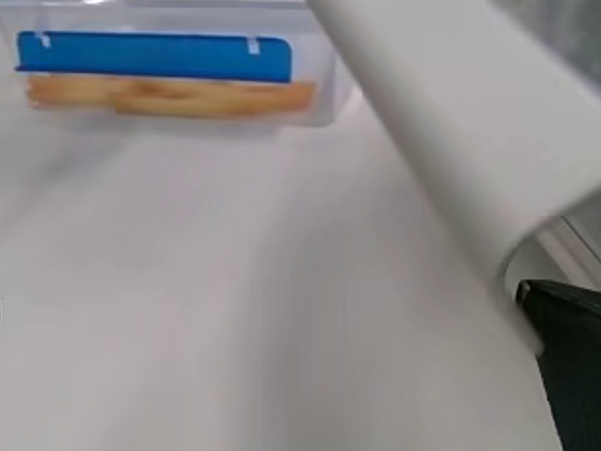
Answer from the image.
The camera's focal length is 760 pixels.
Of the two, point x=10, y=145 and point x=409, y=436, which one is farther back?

Point x=10, y=145.

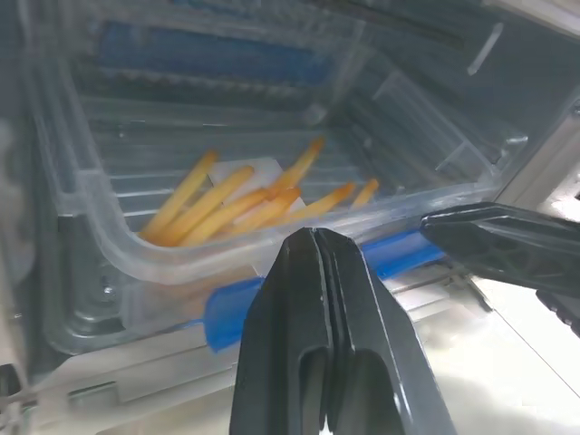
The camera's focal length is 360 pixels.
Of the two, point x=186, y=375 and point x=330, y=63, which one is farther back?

Point x=330, y=63.

